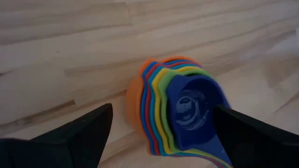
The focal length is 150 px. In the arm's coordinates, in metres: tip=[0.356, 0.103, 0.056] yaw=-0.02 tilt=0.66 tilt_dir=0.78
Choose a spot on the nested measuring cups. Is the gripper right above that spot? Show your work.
Nested measuring cups: at (180, 112)
Spot straight below the gripper: (164, 112)
Offset right in the image ≈ 0.018 m
Offset up in the image ≈ -0.002 m
Image right, in the arm's axes = (cos(yaw), sin(yaw)) = (cos(-0.02), sin(-0.02)) = (1.000, -0.020)
Image up, in the arm's axes = (-sin(yaw), cos(yaw)) = (0.020, 1.000)
Move = offset right × image right + offset up × image up = 0.018 × (1.000, -0.020) + (-0.002) × (0.020, 1.000) = (0.018, -0.002) m
New position = tip + move = (0.356, 0.103) + (0.018, -0.002) = (0.374, 0.101) m
Length of the move = √(0.018² + (-0.002)²) = 0.018 m
Lined up (within 0.02 m)? 0.018 < 0.02, so yes
